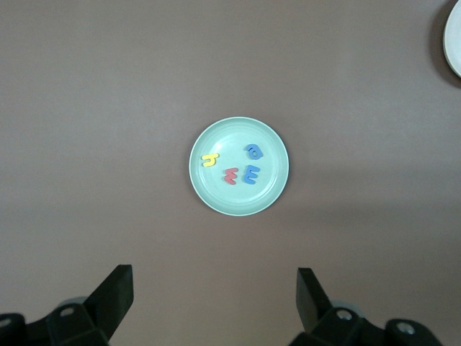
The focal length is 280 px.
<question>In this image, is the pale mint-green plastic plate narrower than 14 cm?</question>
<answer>No</answer>
